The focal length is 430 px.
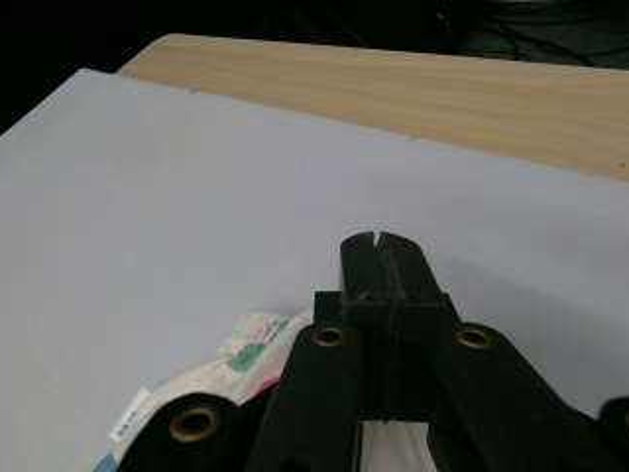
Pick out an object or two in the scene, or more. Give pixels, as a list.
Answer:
- small care label (128, 423)

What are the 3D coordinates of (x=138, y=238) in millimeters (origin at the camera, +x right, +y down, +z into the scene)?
(-103, 2, 254)

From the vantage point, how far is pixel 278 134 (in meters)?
0.265

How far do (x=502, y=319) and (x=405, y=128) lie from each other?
0.149 m

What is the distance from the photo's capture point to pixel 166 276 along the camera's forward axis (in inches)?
8.91

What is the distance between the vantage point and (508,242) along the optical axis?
0.544ft

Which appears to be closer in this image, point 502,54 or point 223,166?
point 223,166

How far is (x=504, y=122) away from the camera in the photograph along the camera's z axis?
23.6cm

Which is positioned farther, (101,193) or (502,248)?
(101,193)

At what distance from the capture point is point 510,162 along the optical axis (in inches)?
7.46

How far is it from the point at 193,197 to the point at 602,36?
4.442 ft

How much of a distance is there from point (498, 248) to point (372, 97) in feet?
0.541

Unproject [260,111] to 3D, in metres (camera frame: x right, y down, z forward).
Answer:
(-0.036, -0.084, 0.289)

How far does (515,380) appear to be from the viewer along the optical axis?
0.060 metres

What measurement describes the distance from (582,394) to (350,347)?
10.0 cm

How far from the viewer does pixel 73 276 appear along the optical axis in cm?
25.4

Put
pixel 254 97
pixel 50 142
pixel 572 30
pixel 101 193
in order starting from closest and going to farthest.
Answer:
1. pixel 101 193
2. pixel 254 97
3. pixel 50 142
4. pixel 572 30

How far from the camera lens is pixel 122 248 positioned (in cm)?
25.4
